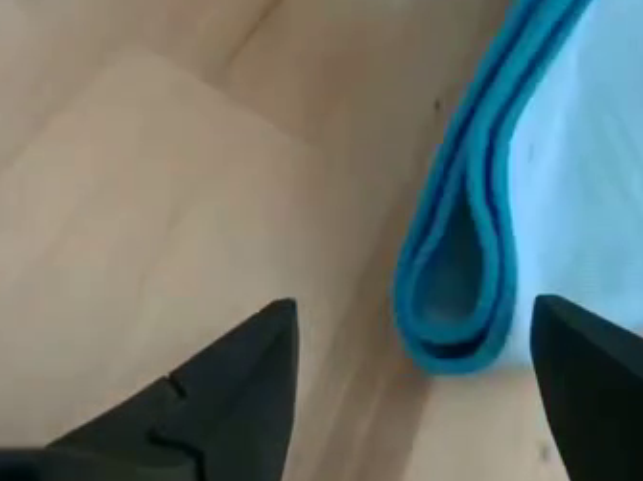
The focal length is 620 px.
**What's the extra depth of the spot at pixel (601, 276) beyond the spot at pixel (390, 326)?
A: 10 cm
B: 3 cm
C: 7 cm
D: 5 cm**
B

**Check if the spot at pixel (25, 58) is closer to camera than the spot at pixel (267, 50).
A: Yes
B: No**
A

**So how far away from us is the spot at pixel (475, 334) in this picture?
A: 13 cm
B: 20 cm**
A

